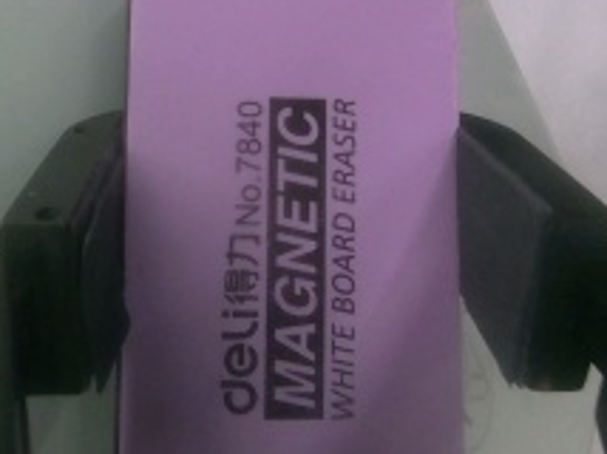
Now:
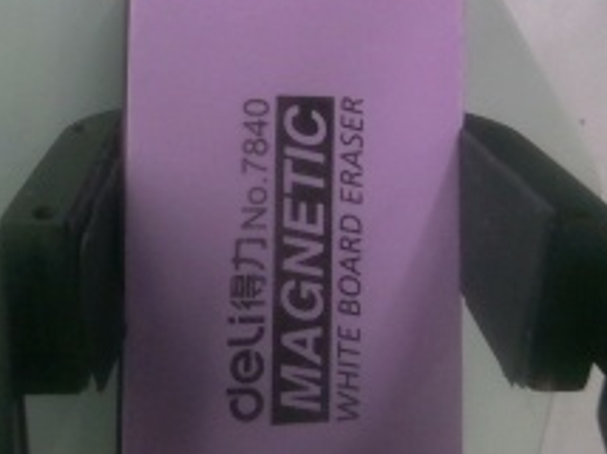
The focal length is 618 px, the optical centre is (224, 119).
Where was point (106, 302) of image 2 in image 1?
on the gripper
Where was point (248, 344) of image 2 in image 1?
moved
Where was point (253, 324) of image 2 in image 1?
moved
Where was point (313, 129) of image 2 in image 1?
moved
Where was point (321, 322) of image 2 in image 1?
moved
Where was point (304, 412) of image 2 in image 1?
moved
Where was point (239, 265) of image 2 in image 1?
moved
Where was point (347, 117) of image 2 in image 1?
moved
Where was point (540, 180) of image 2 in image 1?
on the gripper
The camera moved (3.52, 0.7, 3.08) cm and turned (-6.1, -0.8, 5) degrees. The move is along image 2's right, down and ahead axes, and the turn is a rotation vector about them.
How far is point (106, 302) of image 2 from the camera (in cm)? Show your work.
In image 1: it moves with the camera, so can't triangulate
Estimated depth ~ 7.4 cm
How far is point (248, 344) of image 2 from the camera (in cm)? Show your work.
In image 1: it moved, so can't triangulate
Estimated depth ~ 7.5 cm
